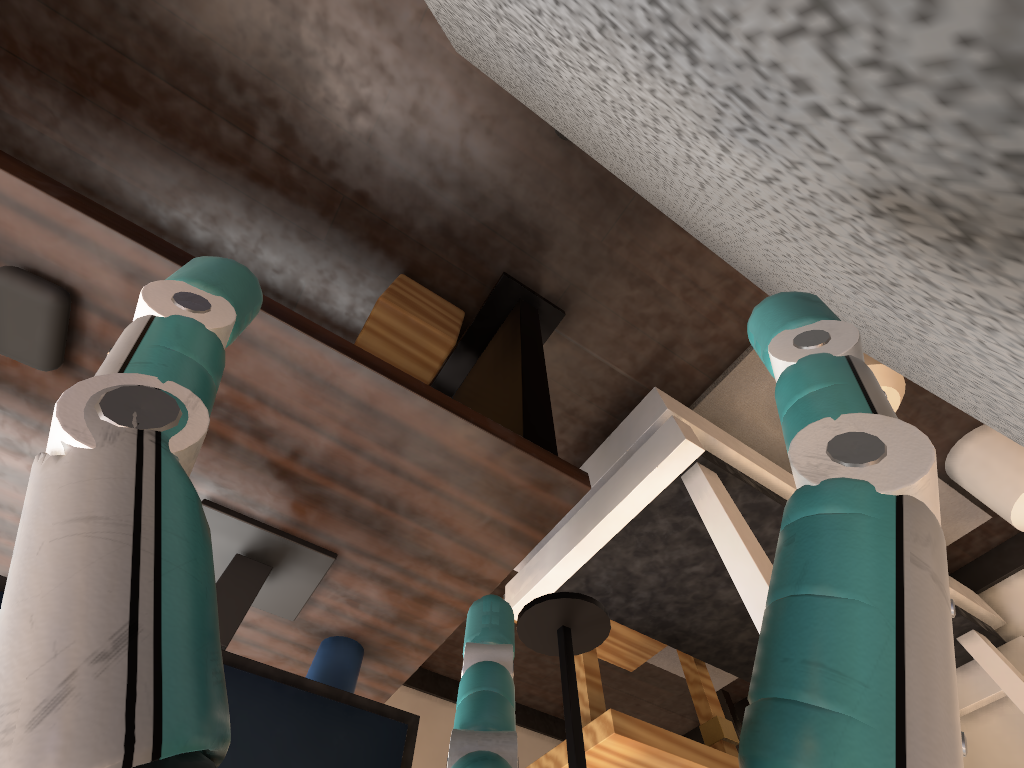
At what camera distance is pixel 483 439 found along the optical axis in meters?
0.512

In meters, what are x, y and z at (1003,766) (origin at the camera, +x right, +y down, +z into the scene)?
(1.530, 1.190, 1.382)

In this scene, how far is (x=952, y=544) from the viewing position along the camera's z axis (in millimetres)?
1627

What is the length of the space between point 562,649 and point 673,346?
0.891 metres

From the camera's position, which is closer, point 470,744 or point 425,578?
point 470,744

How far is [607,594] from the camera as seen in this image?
1.378 m

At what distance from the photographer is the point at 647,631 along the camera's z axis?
4.801ft

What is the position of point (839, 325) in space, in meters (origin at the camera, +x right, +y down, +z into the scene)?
(0.068, -0.012, 0.092)

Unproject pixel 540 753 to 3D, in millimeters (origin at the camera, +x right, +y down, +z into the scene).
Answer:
(131, 1697, 2040)

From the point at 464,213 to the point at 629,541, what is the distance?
999 mm

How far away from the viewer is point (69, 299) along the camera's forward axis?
428 mm

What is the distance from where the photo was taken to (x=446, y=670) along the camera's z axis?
202.6cm

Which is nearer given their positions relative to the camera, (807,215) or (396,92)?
(807,215)

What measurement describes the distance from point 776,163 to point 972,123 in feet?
0.269

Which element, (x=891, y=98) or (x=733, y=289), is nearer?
(x=891, y=98)

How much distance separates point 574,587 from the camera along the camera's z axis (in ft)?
4.475

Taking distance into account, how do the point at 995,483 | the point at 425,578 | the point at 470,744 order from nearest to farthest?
the point at 470,744 → the point at 425,578 → the point at 995,483

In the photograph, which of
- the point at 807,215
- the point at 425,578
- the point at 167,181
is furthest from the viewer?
the point at 167,181

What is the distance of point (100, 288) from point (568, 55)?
48.7cm

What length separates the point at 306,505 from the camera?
0.561 m

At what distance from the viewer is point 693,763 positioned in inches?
40.80

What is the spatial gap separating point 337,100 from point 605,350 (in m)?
0.895

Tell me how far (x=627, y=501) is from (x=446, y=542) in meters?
0.605
